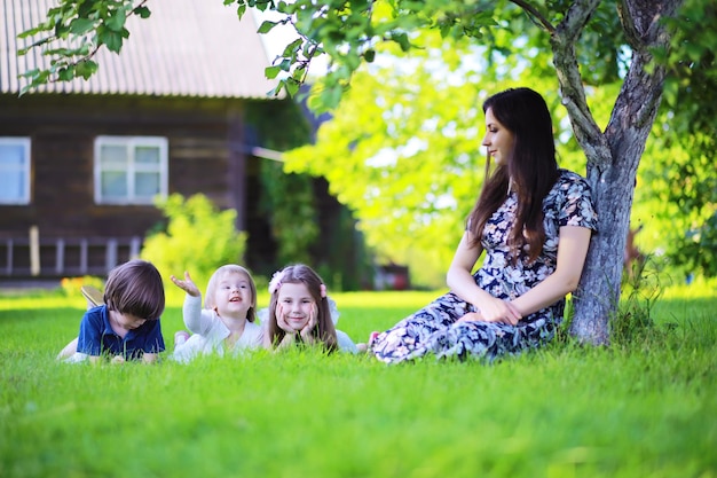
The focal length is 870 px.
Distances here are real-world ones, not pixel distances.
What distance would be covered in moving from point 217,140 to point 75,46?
10.1 ft

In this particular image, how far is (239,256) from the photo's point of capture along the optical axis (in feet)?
48.4

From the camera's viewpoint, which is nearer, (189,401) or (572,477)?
(572,477)

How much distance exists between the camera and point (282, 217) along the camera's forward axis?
699 inches

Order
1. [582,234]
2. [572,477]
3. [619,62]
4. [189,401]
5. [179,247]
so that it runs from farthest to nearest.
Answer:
[179,247] → [619,62] → [582,234] → [189,401] → [572,477]

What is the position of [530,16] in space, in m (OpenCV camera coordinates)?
(1.00, -1.29, 5.02)

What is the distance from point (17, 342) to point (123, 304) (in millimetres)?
1722

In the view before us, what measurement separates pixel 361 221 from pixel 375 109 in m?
4.19

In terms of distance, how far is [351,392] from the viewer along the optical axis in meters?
3.18

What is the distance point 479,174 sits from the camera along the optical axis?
51.8 feet

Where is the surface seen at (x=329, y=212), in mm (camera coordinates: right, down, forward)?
(-698, -630, 20703)

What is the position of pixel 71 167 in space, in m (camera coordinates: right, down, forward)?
(-5.25, -1.30, 15.85)

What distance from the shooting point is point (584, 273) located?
466 cm

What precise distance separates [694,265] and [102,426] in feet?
18.9

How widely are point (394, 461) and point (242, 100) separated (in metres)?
14.4

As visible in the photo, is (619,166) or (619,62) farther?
(619,62)

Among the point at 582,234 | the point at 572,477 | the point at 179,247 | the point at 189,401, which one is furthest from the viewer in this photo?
the point at 179,247

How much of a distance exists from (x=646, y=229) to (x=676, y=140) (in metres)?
3.48

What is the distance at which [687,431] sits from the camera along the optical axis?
8.63 ft

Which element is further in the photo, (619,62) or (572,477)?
(619,62)

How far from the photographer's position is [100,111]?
52.0 feet

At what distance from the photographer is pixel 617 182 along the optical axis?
465cm

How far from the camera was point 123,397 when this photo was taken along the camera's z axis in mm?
3322
